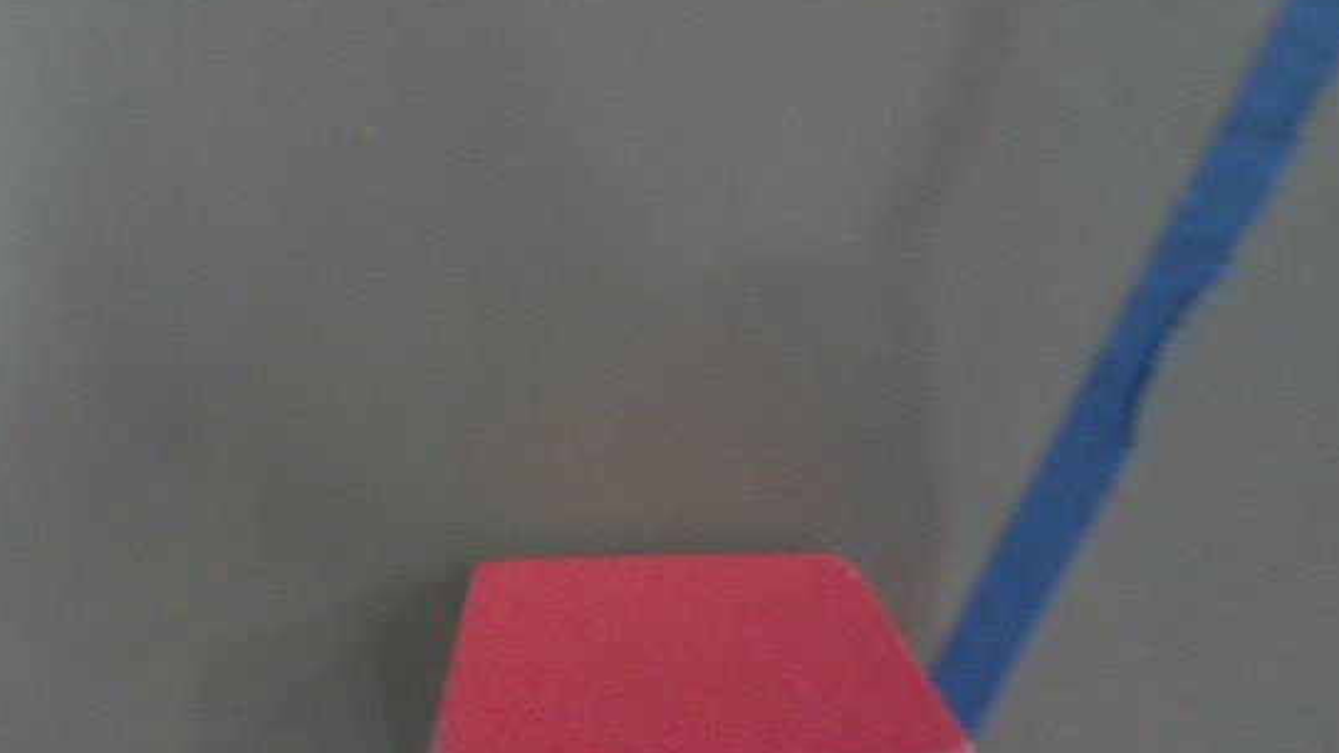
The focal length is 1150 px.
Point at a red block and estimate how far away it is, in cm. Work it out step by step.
Pixel: (659, 717)
Edge pixels: (441, 717), (949, 717)
Size in pixels = 949 − 441 = 508 px
Physical size ≈ 4.9 cm
Distance from the camera = focal length × physical size ÷ size in pixels = 1150 × 4.9 ÷ 508 = 11.1 cm
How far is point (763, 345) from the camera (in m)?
0.15
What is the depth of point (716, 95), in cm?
14.9
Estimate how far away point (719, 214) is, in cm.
15.1
